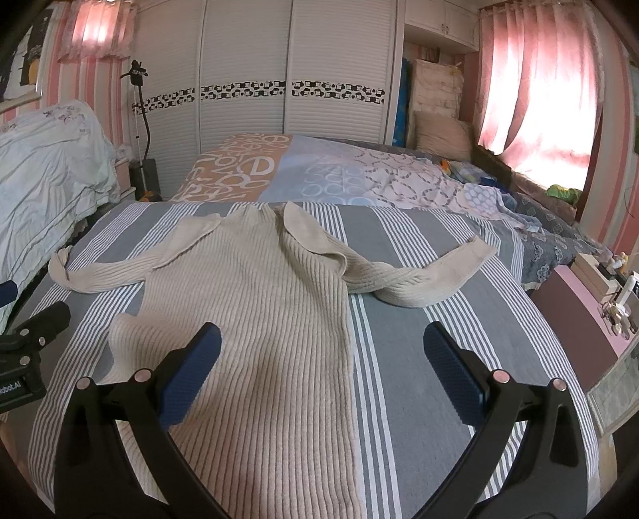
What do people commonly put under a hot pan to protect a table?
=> A trivet
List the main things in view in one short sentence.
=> There is a sweater, a bed with a striped cover, folded bedding, pillows, white louvered closet doors, pink curtains and black grippers.
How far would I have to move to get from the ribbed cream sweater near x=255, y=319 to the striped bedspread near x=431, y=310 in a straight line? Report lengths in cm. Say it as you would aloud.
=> Twenty-four centimetres
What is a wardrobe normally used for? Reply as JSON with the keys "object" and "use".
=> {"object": "wardrobe", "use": "storing clothes"}
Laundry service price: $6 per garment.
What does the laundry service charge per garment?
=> $6 per garment
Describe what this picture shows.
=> A cream ribbed sweater lies spread out on a bed with a grey and white striped cover, with black robot grippers in the foreground and a bedroom behind.
